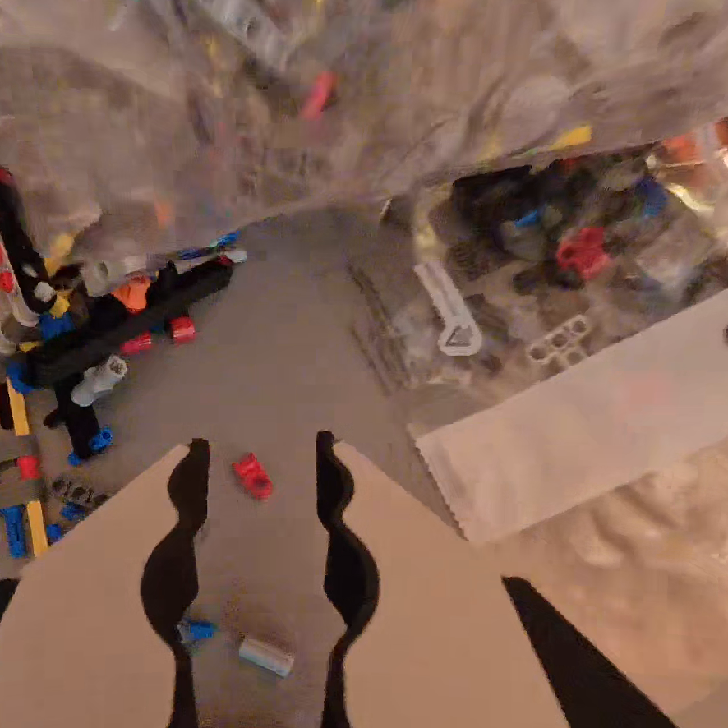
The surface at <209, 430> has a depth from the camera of 0.223 meters.
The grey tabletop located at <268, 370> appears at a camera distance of 0.236 meters.
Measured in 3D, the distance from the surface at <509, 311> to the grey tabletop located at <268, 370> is 0.085 meters.
